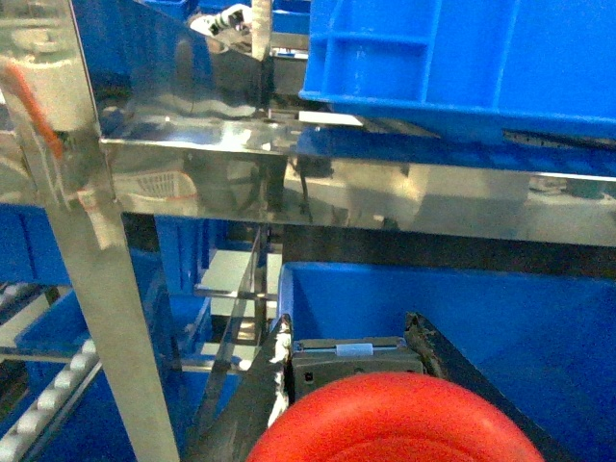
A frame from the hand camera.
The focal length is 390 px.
Operator: Out of the spot at pixel (353, 365) and the spot at pixel (531, 47), which is closer in?
Robot: the spot at pixel (353, 365)
Operator: What's the z-distance of the spot at pixel (522, 109) from the camera (millimetres)?
Robot: about 153 mm
Operator: Find the distance between the spot at pixel (526, 101) and the spot at pixel (389, 89). Use millimetres.
Robot: about 54 mm
Operator: How much distance separates the camera from the spot at pixel (561, 15) (millimetres)?
Robot: about 151 mm
Operator: Give me the range from the camera to the spot at pixel (389, 89). Use millimetres.
Robot: about 153 mm
Operator: What is the distance between the camera and the spot at pixel (477, 412) (millimetres)?
Robot: about 63 mm
Operator: Along the viewing direction, how far away is the spot at pixel (526, 101) (millimetres)?
Robot: about 152 mm
Operator: The spot at pixel (522, 109) and the spot at pixel (531, 47): distance (millimetres)?
Robot: about 22 mm
